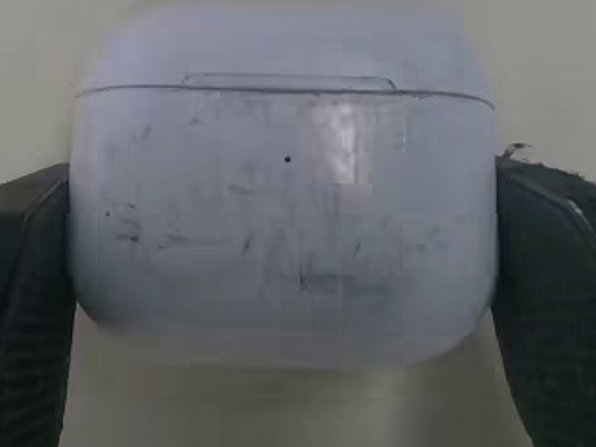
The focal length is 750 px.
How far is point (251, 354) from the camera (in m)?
0.083
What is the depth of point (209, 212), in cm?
8.0
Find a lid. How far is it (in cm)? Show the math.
Location: (222, 46)
Opposite edges: (106, 46), (471, 53)
Span in pixels = sqrt((471 - 106)**2 + (53 - 46)**2) = 365 px
True span ~ 4.3 cm
Distance from the camera = focal length * true span / span in pixels = 750 * 4.3 / 365 = 8.8 cm
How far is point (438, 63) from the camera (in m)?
0.084
